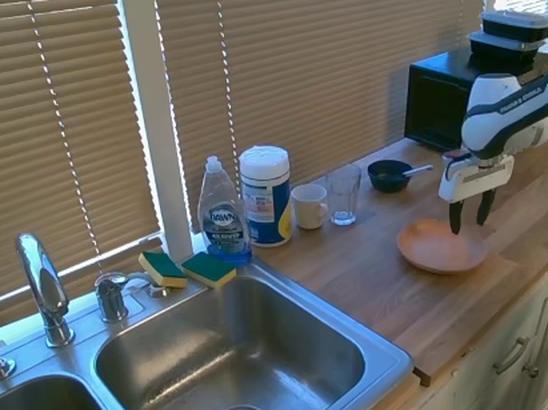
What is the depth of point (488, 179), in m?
1.138
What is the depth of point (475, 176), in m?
1.111
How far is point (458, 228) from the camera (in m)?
1.160
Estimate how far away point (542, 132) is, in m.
0.967
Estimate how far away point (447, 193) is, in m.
1.087
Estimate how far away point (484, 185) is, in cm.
113.9
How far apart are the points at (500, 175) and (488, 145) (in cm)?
25.3
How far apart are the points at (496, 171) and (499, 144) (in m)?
0.237
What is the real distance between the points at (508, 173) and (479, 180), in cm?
9.8
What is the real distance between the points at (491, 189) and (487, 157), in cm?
24.0
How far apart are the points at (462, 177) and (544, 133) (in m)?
0.180
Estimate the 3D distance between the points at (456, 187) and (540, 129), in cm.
19.6
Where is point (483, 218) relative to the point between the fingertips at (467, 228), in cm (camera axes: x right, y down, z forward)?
3.9, -2.1, 0.8
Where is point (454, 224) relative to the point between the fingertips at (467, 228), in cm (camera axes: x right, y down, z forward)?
-4.1, -1.0, -3.9
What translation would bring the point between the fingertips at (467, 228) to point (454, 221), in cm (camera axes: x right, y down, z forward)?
-4.2, -1.6, -4.3
